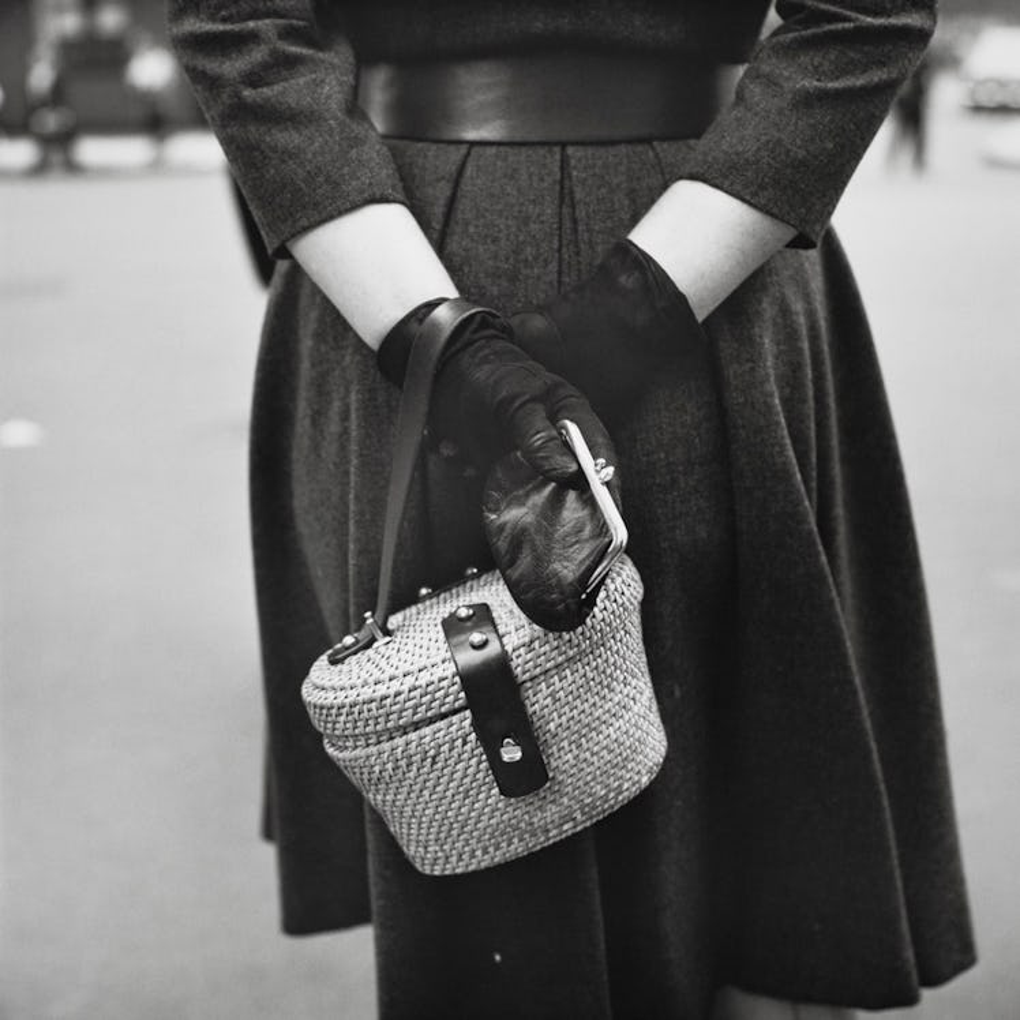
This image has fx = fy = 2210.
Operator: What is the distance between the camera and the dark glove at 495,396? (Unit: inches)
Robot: The camera is 55.2 in from the dark glove at 495,396.
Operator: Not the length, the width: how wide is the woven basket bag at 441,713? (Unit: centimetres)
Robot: Best guess: 21.3 cm.
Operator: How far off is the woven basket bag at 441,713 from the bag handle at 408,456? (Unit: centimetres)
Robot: I get 17.2 cm.
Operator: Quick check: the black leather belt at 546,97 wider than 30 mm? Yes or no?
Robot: yes
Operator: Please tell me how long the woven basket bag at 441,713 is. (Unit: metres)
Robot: About 0.345 m.
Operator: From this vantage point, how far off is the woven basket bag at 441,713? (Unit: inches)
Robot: 55.2 in.
